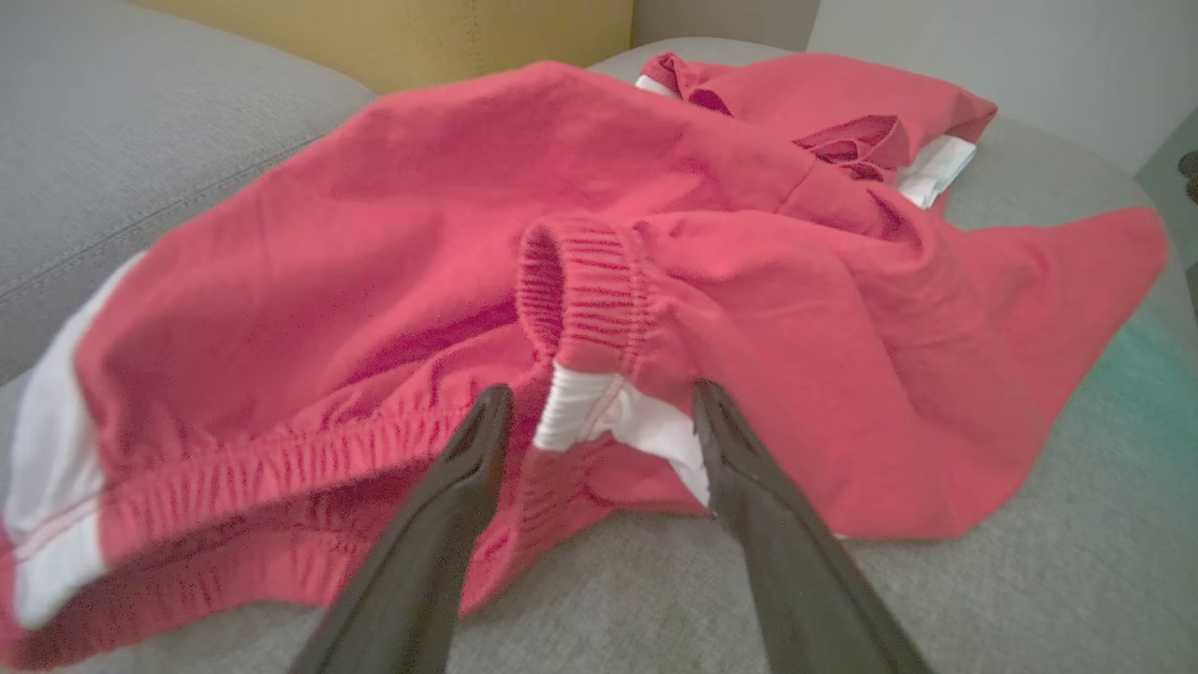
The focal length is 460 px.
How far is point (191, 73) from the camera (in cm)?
42.1
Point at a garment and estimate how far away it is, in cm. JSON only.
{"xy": [555, 235], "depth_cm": 10.0}
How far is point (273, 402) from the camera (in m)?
0.12
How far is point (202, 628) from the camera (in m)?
0.11
